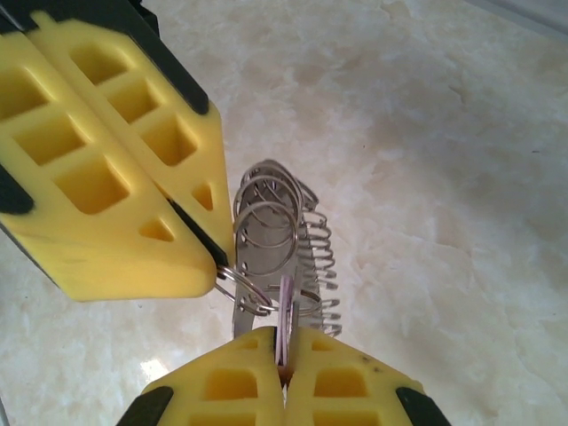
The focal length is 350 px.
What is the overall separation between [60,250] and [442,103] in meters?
0.41

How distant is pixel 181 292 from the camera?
0.08 m

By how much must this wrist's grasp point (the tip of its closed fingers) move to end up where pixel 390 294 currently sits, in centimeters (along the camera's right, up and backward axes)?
(9.7, -3.6, -22.8)

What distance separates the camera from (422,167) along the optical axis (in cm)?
36.0

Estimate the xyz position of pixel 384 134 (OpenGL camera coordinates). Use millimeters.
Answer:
(111, 90, -383)

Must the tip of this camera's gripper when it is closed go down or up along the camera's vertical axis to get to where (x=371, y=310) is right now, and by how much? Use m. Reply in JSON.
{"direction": "down", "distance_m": 0.050}

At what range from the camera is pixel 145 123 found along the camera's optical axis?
76 mm

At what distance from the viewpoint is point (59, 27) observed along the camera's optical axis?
0.07m

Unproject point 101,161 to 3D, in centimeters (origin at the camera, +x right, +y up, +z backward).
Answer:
(-3.7, 1.1, -7.0)

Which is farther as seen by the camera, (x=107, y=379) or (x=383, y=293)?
(x=107, y=379)

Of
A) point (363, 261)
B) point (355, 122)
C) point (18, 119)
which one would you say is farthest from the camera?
point (355, 122)

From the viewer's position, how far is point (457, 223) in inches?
13.02

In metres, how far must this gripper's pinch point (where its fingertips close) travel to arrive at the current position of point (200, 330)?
0.28

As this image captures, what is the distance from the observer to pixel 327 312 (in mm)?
326

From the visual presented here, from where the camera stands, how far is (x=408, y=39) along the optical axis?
42.4cm

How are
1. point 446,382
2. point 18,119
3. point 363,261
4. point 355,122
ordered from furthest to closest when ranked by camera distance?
point 355,122 > point 363,261 > point 446,382 > point 18,119

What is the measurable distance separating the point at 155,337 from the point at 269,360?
323 millimetres

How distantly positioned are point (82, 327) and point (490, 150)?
0.47 metres

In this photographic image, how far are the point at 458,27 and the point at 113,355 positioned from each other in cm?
53.7

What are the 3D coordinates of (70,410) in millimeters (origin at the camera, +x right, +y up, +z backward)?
(-214, -194, -346)

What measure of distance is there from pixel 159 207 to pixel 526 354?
0.33 m

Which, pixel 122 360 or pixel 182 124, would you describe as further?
pixel 122 360

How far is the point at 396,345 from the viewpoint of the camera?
0.997 feet

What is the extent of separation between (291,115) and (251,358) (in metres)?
0.38

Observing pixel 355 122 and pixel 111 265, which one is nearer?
pixel 111 265

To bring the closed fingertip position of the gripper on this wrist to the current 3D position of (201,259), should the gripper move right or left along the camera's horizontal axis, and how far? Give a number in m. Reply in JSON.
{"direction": "left", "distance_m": 0.018}

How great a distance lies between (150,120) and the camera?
77mm
